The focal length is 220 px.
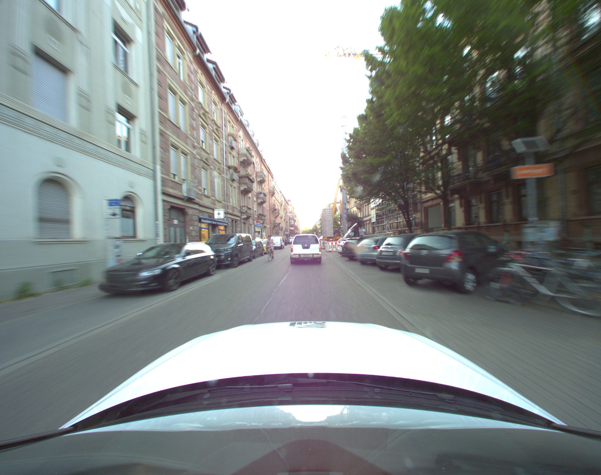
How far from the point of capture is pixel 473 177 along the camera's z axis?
55.0ft

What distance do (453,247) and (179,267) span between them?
25.4 ft

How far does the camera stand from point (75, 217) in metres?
7.93

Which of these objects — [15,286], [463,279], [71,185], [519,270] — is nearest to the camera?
[519,270]

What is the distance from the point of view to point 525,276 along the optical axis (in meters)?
4.31

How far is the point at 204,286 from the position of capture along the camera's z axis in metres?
7.22

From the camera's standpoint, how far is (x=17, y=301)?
19.4ft

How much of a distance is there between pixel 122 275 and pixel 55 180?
4669mm

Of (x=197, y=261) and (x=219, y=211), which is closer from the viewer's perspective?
(x=197, y=261)

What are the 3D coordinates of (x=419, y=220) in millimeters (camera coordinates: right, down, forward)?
(12272, -1618, 24101)

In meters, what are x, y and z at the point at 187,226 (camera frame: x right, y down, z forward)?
(-7.74, -0.63, 14.85)

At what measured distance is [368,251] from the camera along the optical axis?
36.8 feet

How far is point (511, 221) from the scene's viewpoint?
42.3ft

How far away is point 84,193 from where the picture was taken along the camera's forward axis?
8101mm

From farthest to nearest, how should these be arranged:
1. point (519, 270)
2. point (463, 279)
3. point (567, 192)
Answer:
point (567, 192) > point (463, 279) > point (519, 270)

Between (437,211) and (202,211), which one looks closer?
(202,211)

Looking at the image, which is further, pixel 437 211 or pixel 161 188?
pixel 437 211

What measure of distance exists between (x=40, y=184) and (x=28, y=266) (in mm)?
2480

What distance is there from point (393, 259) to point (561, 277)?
4.95 m

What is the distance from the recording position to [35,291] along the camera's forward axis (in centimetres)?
643

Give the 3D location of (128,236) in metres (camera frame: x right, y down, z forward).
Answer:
(-8.15, 0.00, 10.38)

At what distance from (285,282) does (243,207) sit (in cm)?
2241

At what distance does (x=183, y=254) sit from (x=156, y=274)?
56.3 inches
